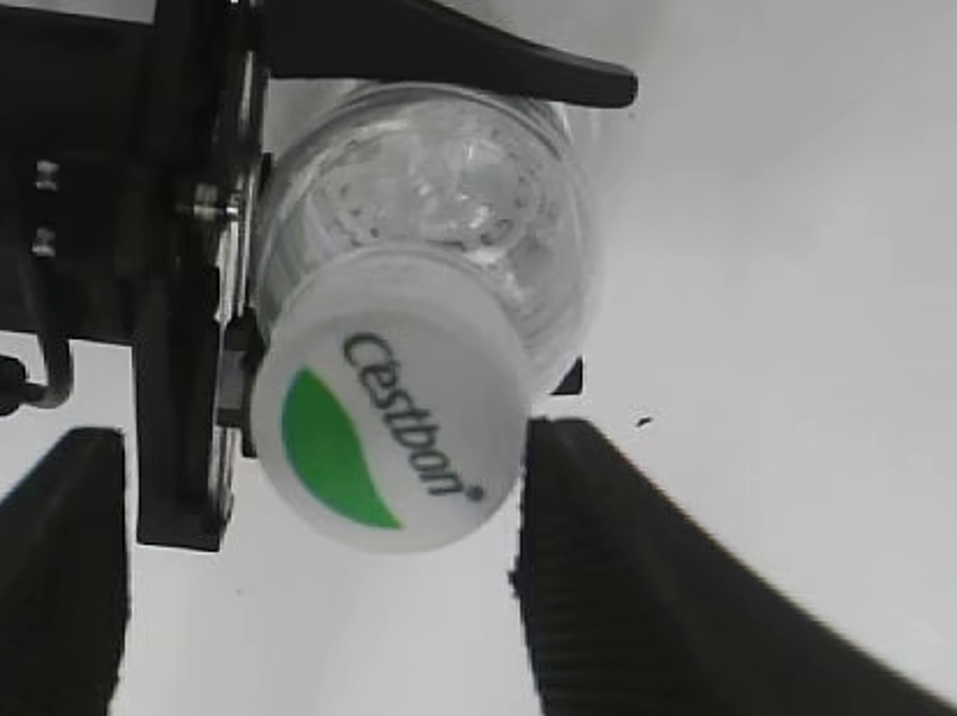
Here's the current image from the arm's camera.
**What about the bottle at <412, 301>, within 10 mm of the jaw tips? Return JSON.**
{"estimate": false}

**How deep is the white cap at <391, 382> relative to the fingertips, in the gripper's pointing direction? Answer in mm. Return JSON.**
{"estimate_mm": 6}

